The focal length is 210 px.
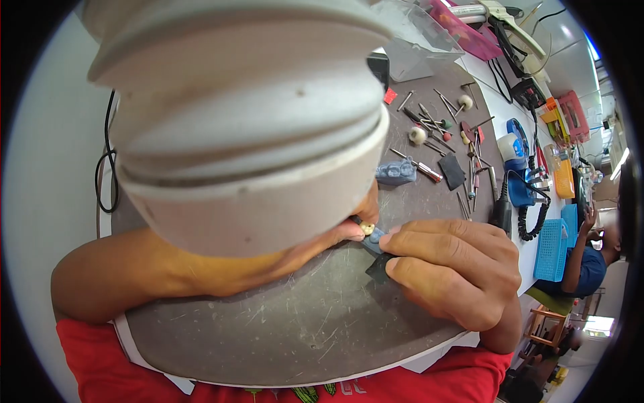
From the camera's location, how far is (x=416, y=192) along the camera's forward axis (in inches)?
6.95

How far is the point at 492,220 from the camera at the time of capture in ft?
0.61

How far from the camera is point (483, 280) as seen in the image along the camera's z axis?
8.1 centimetres

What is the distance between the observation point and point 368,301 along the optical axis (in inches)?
6.36

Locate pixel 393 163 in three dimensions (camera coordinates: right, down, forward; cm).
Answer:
(5.8, -3.6, 15.1)

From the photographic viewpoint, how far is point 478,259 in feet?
0.28

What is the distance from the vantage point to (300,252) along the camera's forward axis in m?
0.12

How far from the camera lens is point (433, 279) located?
0.09 m

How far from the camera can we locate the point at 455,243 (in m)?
0.09

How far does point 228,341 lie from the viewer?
137mm

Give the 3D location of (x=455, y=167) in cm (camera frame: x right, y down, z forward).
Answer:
(14.8, -4.6, 18.6)

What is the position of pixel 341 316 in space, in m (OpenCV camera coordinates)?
(0.018, 0.089, 0.156)
